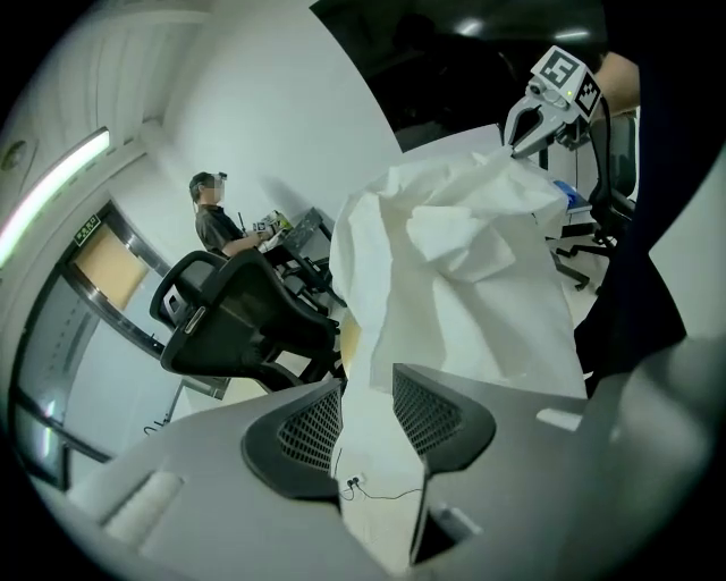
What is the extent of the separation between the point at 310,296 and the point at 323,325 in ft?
0.83

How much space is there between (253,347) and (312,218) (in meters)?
1.07

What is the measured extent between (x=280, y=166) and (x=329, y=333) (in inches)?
50.48

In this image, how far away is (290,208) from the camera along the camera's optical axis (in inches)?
54.60

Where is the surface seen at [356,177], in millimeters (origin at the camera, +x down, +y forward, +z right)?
(-754, 1080, -61)

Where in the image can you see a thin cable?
[382,497]

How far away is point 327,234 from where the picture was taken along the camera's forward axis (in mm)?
1513

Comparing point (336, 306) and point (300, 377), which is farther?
point (336, 306)

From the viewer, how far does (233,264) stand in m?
0.41

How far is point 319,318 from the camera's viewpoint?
0.81 m

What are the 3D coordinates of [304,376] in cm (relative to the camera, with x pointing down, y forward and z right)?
(42.3, 71.6, -28.2)

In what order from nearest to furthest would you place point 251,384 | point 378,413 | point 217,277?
point 378,413, point 217,277, point 251,384

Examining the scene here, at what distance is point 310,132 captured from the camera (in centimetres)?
86.8

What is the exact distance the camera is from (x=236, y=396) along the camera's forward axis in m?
1.52

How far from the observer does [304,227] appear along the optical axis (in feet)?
4.08

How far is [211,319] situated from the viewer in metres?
0.41

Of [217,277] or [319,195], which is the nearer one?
[217,277]

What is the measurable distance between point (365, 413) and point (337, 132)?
4.330 feet
